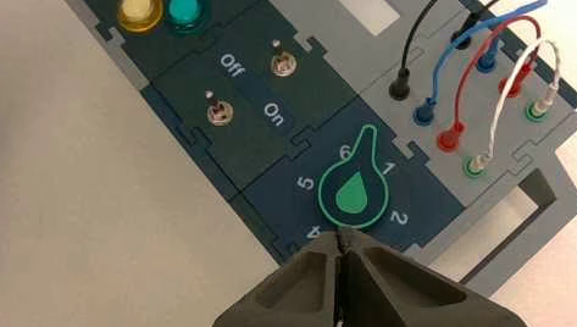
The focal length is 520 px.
The picture puts the green knob @ column 355, row 194 at a depth of 30.2 cm.
The surface at column 519, row 118 is at a depth of 32.8 cm.
Measured from the camera, the surface at column 460, row 55 is 34.2 cm away.
